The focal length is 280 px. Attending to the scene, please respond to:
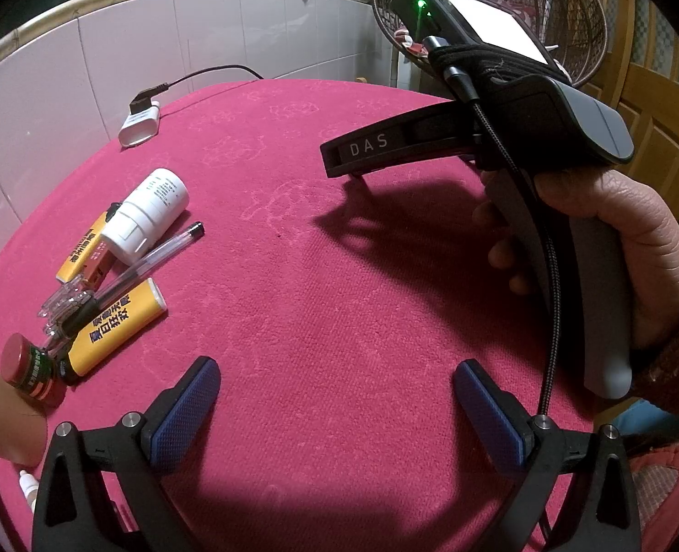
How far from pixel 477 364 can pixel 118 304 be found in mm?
175

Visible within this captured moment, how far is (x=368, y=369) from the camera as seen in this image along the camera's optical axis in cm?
11.5

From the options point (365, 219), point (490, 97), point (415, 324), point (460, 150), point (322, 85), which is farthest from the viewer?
point (322, 85)

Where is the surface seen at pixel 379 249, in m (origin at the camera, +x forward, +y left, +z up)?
(0.156, -0.023, 0.015)

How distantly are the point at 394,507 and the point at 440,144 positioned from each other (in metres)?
0.141

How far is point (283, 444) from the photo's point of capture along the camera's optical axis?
0.310ft

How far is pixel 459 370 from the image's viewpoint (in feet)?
0.347

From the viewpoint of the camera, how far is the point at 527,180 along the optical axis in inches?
3.23

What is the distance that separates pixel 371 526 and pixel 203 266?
0.152 meters

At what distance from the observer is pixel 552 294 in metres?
0.084

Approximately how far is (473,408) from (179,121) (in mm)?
434

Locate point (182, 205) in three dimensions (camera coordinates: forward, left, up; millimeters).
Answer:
(162, 103, 48)

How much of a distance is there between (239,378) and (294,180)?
0.144 meters

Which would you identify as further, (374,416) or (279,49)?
(279,49)

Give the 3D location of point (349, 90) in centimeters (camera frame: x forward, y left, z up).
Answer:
(34.0, -1.5, 26.4)

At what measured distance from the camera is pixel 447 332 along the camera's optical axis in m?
0.126

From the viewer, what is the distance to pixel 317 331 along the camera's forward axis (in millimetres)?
125

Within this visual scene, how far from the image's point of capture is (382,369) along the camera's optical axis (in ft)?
0.378

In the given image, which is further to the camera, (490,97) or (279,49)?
(279,49)

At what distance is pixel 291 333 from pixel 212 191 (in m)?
0.135

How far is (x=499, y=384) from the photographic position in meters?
0.108

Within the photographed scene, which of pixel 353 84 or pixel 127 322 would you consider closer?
pixel 127 322

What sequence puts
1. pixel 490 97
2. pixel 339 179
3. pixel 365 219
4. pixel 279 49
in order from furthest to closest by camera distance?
1. pixel 279 49
2. pixel 339 179
3. pixel 365 219
4. pixel 490 97
